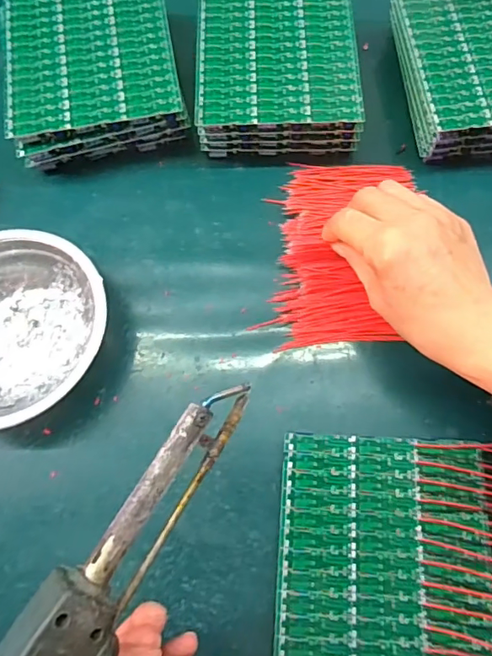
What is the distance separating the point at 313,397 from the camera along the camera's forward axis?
1.173 ft

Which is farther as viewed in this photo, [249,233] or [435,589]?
[249,233]

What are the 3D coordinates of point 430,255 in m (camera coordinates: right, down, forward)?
(0.104, -0.041, 0.274)

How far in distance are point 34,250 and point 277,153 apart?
7.75 inches

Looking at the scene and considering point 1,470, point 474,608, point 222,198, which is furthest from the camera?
point 222,198

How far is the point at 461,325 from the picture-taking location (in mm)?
275

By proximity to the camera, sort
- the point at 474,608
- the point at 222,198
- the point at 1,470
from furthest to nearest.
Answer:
the point at 222,198 > the point at 1,470 > the point at 474,608

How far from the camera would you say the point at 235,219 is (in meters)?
0.39

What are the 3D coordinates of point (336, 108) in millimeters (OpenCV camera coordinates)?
(68, -166, 355)

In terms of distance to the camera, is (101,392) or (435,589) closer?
(435,589)

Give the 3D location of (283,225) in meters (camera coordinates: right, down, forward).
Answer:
(0.030, -0.081, 0.384)

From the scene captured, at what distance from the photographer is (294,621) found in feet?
1.04

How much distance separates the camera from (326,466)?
1.100 ft

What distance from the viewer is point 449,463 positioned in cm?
32.8

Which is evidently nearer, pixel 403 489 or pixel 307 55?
pixel 403 489

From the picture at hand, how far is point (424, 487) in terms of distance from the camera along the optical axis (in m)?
0.33

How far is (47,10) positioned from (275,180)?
22.6 centimetres

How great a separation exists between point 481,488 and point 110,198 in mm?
339

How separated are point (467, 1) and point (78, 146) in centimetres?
33.4

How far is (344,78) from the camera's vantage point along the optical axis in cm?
36.0

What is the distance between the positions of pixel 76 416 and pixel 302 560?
6.87 inches

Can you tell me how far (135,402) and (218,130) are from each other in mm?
203

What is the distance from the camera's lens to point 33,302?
392mm
